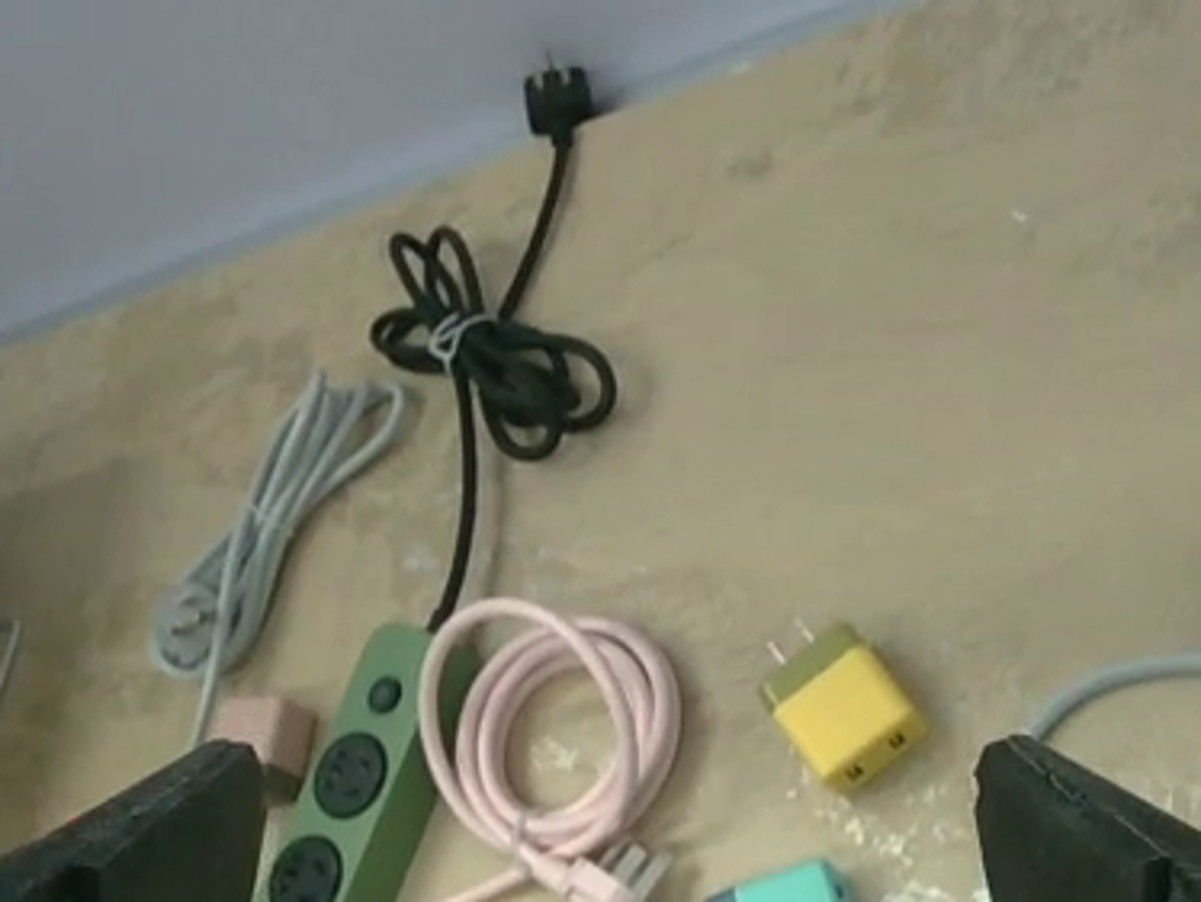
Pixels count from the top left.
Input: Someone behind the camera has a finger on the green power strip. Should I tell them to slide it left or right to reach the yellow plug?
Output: Right.
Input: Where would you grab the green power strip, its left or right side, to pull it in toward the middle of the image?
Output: Right.
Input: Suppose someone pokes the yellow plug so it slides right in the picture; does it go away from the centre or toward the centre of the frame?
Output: Away from the centre.
